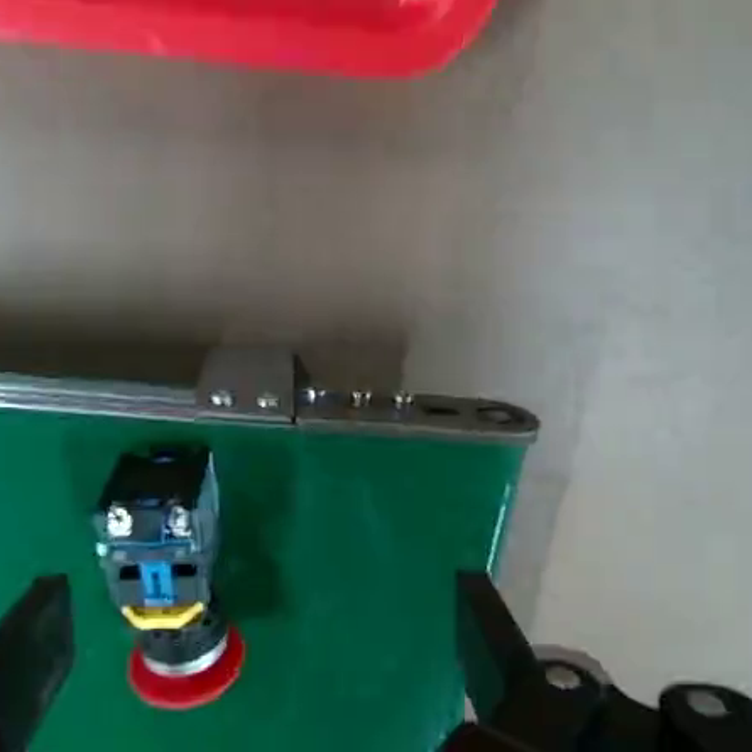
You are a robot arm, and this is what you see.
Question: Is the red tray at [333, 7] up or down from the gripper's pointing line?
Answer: up

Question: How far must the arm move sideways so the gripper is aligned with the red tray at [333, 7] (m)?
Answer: 0.018 m to the right

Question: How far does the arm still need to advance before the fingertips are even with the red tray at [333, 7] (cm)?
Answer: 9.2 cm

